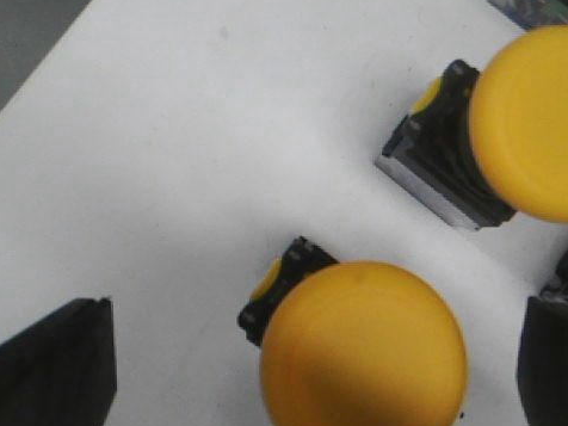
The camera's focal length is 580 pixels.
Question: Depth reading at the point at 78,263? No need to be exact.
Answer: Roughly 17 cm from the viewpoint.

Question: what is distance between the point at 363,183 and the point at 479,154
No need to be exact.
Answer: ~7 cm

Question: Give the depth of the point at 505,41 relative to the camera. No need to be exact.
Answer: 18 cm or so.

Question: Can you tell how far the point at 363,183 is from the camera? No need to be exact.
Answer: I'd say 18 cm.

